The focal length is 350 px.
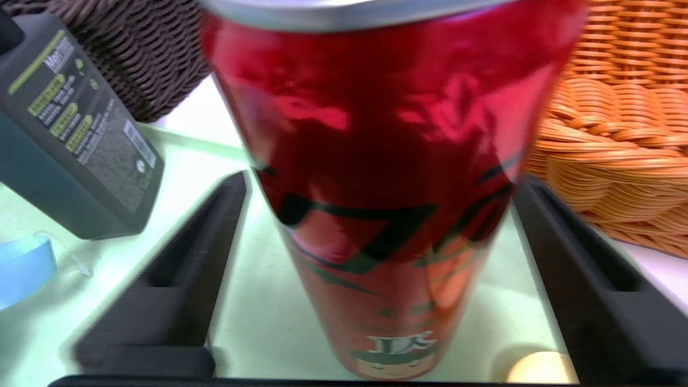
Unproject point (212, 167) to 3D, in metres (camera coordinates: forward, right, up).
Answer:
(0.234, -0.090, 0.020)

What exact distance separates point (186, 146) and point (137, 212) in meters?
0.066

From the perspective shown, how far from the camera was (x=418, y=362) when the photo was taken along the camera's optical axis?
0.122m

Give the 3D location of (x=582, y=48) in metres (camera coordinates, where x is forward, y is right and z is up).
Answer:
(0.238, 0.161, 0.103)

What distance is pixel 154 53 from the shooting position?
0.240m

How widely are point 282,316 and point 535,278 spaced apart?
0.411 ft

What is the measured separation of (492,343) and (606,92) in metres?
0.193

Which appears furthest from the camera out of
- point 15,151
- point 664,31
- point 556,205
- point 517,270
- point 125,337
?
point 664,31

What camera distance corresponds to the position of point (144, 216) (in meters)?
0.206

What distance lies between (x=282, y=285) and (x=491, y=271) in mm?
106

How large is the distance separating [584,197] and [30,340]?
0.266 m

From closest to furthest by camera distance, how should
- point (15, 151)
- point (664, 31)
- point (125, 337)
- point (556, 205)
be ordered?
1. point (125, 337)
2. point (556, 205)
3. point (15, 151)
4. point (664, 31)

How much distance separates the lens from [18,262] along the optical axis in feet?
0.479

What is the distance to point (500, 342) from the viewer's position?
0.154m

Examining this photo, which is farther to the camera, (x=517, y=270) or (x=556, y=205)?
(x=517, y=270)

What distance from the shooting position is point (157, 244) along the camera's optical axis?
19.9 centimetres

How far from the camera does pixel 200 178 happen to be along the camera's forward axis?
0.229 metres

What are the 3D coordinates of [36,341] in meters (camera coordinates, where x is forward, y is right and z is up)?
(0.169, -0.151, -0.070)

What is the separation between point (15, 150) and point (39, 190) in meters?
0.026

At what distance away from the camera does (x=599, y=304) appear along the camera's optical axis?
77 mm

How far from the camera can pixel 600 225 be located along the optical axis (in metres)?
0.172

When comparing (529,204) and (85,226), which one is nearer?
(529,204)
